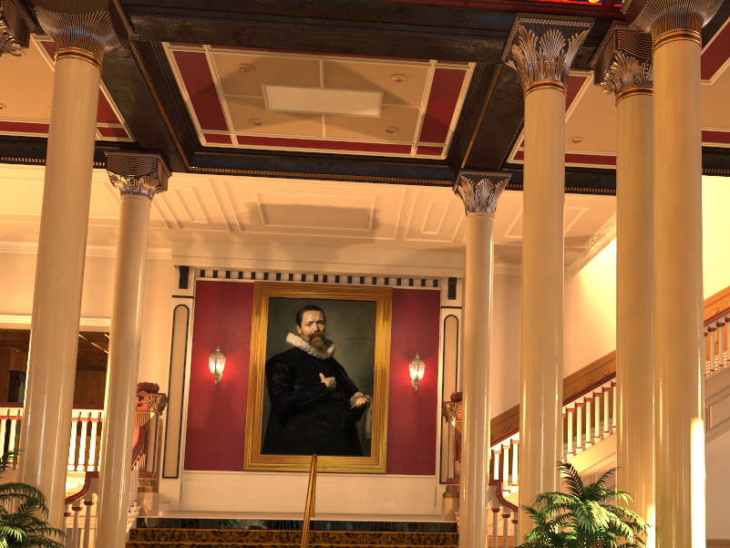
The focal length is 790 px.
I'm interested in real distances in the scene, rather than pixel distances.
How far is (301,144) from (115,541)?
17.3 ft

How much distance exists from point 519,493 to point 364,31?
14.0 feet

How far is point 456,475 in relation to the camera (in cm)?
1043

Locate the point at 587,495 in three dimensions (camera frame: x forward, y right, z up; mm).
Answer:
(5463, 1622, -1581)

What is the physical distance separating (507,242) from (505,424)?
3.37m

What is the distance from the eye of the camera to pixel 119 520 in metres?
9.00

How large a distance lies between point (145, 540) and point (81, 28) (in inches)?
232

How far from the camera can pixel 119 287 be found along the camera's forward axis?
9698 millimetres

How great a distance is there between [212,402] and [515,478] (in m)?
6.09

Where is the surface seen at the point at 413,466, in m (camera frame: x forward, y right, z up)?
(14.00, 0.91, -3.46)

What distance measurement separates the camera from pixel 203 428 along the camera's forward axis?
14088mm

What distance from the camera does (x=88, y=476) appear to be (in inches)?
361

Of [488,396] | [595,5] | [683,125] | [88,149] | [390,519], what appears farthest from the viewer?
[390,519]

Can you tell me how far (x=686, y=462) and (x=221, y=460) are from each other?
10038 mm

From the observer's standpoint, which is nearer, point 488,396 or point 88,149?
point 88,149

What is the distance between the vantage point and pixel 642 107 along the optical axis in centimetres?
700

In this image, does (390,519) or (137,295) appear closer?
(137,295)

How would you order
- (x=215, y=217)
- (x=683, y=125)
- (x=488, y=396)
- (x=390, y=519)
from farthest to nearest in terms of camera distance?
(x=215, y=217), (x=390, y=519), (x=488, y=396), (x=683, y=125)

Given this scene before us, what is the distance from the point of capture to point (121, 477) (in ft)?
29.9

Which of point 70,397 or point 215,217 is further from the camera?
point 215,217

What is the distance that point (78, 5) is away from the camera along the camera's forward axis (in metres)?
6.92

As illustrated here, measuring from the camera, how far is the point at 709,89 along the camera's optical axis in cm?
864

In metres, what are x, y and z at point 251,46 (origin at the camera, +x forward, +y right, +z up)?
(7.71, -1.05, 2.04)
